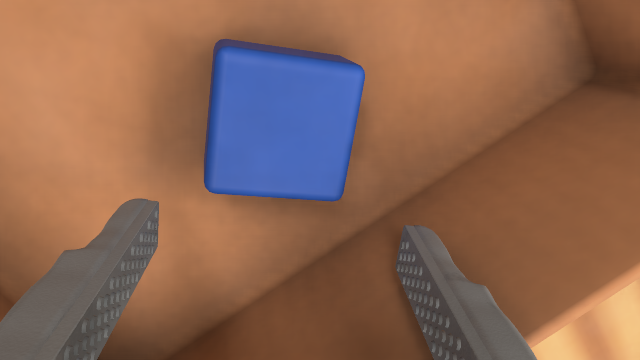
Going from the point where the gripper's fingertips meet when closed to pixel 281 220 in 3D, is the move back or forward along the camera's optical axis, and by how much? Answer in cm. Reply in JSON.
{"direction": "forward", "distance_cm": 4.2}

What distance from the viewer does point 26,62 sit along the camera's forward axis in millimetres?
167

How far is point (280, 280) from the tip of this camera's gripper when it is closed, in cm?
5.5

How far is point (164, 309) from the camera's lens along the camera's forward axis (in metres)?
0.212

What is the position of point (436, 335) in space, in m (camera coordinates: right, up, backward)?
(0.030, -0.040, -0.126)

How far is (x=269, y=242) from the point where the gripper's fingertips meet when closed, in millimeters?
46

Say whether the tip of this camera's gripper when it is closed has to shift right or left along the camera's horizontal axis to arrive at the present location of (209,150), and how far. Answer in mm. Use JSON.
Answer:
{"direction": "left", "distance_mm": 24}

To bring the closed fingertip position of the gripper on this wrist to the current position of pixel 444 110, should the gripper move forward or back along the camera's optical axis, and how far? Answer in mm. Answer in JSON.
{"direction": "forward", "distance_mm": 40}

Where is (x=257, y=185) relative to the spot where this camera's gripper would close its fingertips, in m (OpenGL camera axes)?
(-0.009, 0.017, -0.002)

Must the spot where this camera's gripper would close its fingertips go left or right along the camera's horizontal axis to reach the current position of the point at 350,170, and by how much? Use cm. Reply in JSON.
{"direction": "right", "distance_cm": 2.6}

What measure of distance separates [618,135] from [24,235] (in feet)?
0.727

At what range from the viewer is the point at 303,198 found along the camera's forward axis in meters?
0.176

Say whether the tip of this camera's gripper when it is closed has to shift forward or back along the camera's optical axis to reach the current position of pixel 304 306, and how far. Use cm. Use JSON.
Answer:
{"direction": "forward", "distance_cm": 2.7}

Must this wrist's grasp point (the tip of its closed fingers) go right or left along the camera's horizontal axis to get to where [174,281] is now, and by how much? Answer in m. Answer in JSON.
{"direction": "left", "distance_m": 0.049}

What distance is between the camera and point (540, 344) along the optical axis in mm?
276

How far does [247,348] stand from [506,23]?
0.542 feet

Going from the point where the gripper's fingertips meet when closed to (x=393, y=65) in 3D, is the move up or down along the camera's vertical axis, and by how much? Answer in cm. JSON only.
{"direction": "up", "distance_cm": 6.4}

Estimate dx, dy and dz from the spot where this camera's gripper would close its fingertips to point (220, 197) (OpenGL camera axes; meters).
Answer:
(-0.027, 0.012, -0.033)

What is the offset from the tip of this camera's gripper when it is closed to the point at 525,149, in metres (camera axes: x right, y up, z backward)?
(0.095, 0.031, -0.031)

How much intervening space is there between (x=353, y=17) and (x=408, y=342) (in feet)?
0.383
